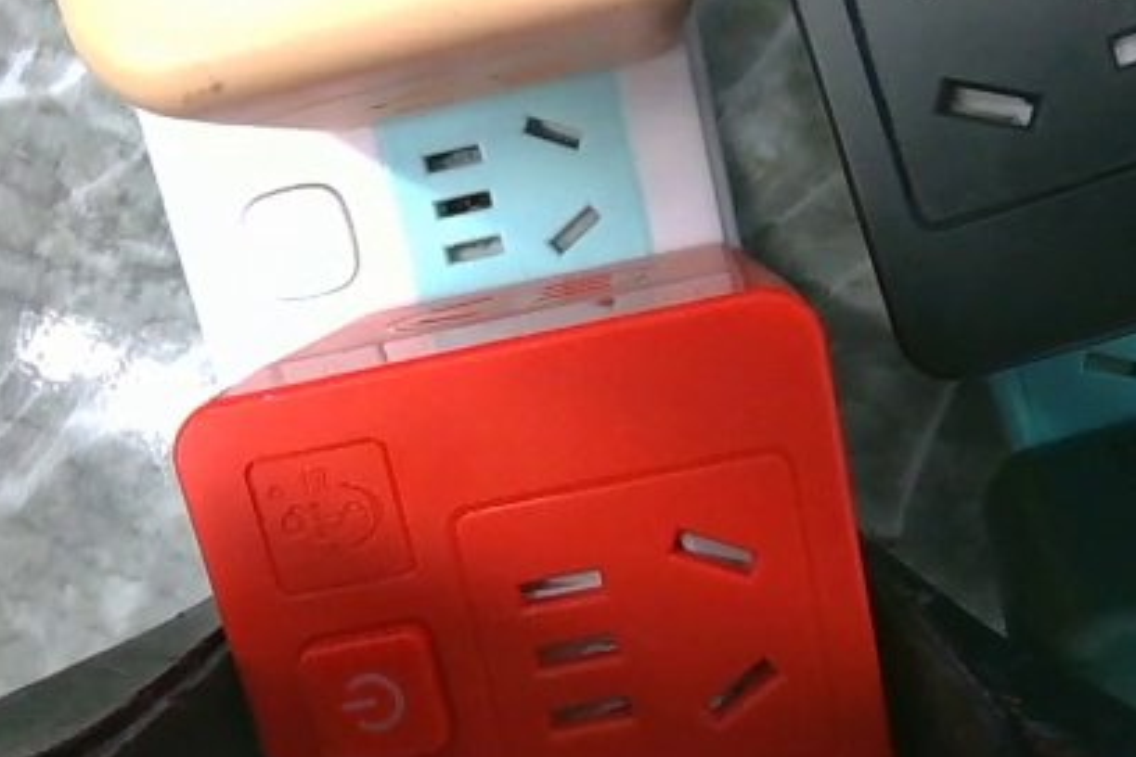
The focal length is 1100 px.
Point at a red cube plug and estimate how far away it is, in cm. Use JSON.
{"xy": [527, 532], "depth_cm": 9.8}
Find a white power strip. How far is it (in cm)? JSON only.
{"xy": [285, 218], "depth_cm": 15.1}
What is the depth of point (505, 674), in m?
0.10
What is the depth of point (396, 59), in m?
0.10
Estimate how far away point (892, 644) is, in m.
0.11
